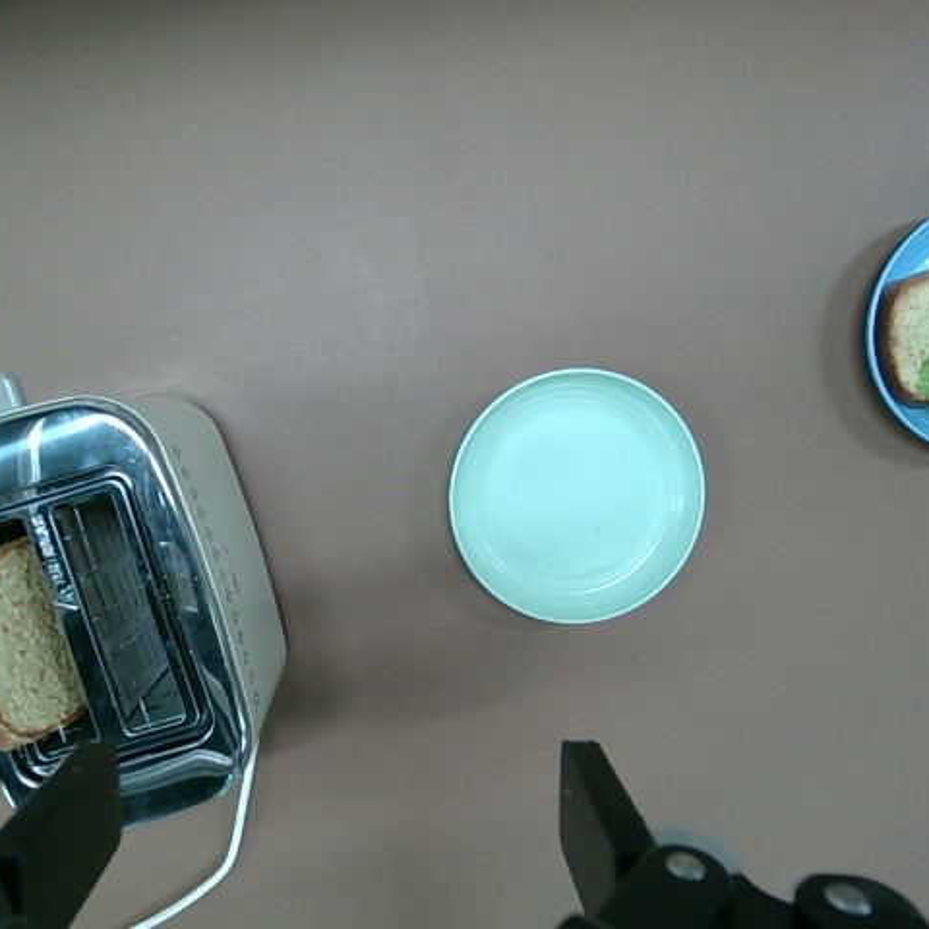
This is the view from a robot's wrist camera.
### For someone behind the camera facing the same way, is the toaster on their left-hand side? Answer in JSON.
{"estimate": "yes"}

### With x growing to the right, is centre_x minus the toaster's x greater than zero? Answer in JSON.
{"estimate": "yes"}

